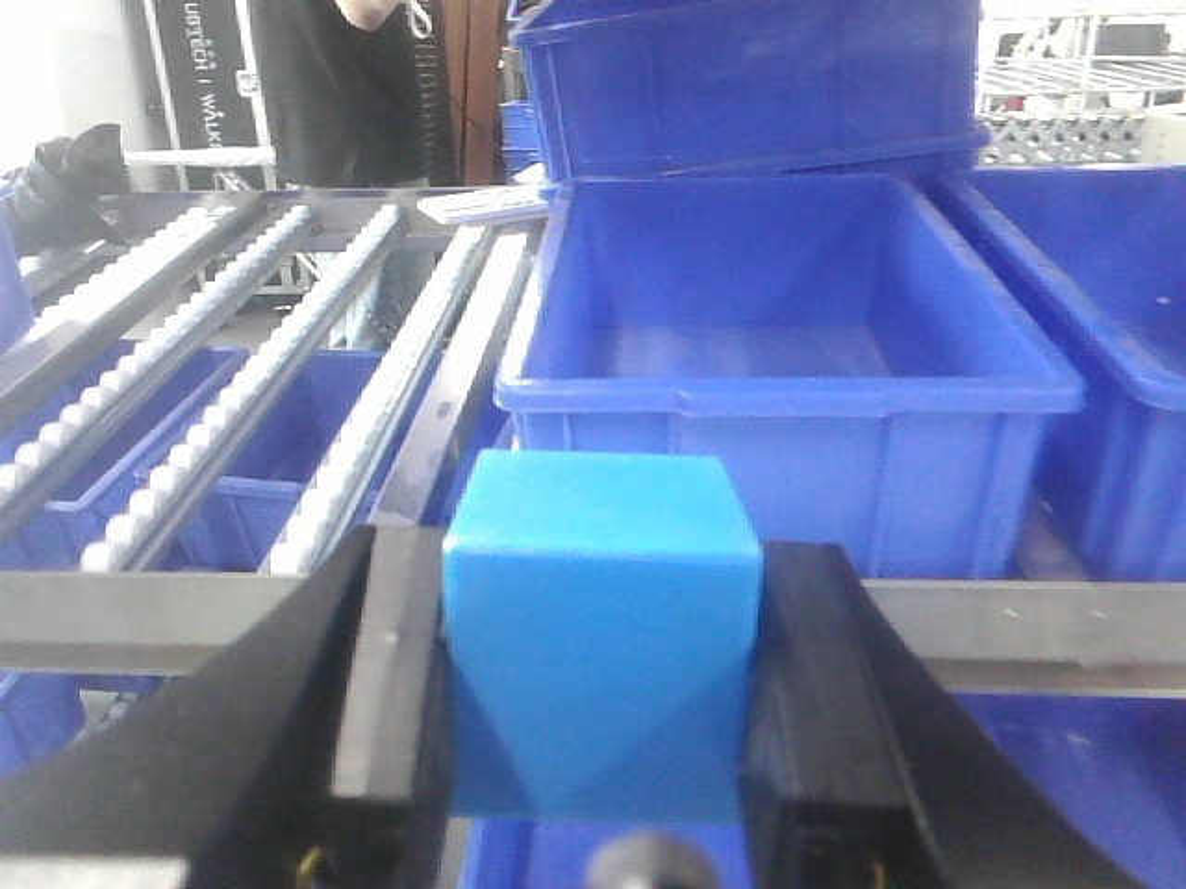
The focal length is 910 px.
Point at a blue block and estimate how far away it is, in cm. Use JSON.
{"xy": [603, 556], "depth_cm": 9.2}
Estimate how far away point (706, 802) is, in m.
0.107
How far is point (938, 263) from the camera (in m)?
0.760
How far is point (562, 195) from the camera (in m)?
0.900
